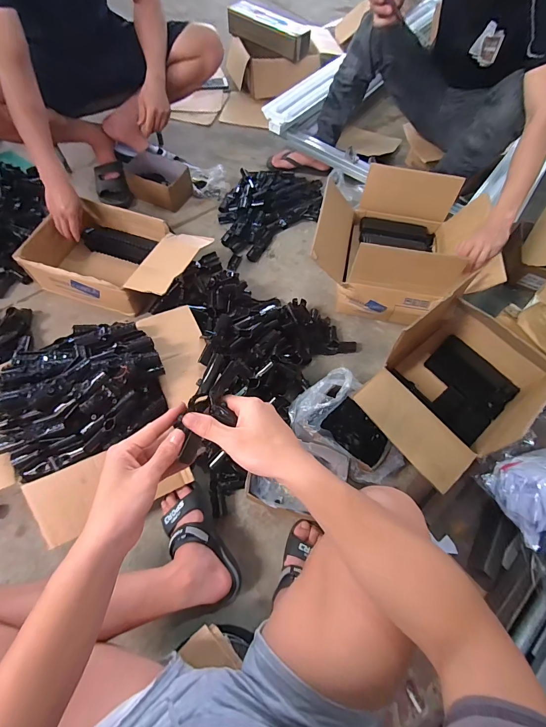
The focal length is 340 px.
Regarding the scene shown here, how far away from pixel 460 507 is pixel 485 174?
1005 mm

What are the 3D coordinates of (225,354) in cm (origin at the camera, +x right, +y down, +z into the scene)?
(-11.0, -2.1, 79.3)

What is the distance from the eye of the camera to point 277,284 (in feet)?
3.677

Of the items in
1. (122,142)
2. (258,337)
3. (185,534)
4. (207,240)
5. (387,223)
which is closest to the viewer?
(185,534)

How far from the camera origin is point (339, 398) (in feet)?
2.564

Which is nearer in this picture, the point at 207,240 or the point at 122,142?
the point at 207,240

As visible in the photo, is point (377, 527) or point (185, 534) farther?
point (185, 534)

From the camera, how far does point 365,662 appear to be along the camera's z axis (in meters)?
0.386

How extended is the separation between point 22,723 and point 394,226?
1230 millimetres

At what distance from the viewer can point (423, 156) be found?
4.083ft

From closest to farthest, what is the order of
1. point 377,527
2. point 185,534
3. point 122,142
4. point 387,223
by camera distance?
point 377,527, point 185,534, point 387,223, point 122,142

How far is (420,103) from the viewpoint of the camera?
3.636 feet

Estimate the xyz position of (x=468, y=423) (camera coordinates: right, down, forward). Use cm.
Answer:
(51.1, 15.7, 90.1)

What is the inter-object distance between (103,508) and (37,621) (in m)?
0.103

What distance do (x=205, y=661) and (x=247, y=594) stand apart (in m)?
0.162

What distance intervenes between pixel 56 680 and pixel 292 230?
1196 mm

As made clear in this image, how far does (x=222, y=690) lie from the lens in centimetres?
47.0

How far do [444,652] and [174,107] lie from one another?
5.697 feet

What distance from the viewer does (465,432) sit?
893mm

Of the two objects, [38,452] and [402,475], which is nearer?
[38,452]

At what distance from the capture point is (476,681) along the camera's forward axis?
0.290 metres

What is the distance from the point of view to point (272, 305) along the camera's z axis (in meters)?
0.951

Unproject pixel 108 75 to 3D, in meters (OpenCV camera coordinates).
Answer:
(-0.529, -0.925, 1.105)
